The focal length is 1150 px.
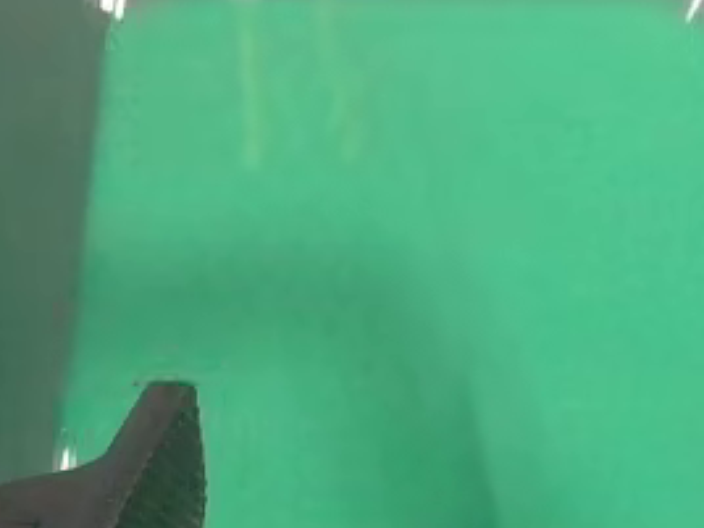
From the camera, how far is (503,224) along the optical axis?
2.885 feet

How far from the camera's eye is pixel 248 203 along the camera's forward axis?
3.001ft

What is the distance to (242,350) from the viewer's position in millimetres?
793

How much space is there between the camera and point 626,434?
713 mm

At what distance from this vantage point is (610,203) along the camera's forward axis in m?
0.889

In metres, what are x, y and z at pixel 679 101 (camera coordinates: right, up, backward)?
(0.288, 0.143, -0.990)

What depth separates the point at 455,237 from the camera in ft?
2.861

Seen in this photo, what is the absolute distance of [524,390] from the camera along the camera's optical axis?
748mm

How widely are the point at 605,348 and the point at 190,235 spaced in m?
0.325

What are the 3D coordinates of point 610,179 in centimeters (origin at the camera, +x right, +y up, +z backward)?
(20.9, 6.7, -91.2)

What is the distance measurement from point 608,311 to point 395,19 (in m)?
0.437

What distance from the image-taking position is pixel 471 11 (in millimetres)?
1124

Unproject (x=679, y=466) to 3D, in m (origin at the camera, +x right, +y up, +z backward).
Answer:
(0.204, -0.126, -0.689)

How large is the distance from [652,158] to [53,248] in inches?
43.70

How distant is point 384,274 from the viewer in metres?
0.845

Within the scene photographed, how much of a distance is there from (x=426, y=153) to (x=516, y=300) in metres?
0.191

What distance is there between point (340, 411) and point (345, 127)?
0.320 m
